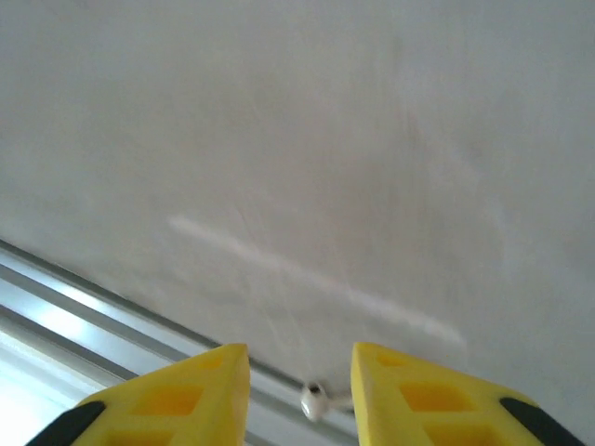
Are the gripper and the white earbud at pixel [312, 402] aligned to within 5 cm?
No
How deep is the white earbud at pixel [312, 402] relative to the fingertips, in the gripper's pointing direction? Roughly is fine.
3 in
